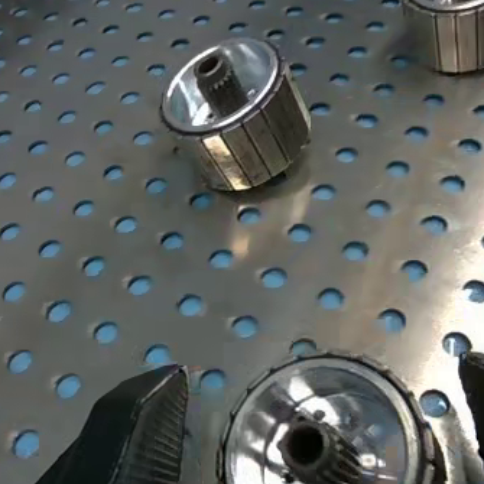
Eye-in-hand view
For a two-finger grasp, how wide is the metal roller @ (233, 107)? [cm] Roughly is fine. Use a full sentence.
Side to side, the width of the metal roller @ (233, 107) is about 3 cm.

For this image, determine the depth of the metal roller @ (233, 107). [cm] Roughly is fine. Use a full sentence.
Measured from the camera, the metal roller @ (233, 107) is 15 cm away.

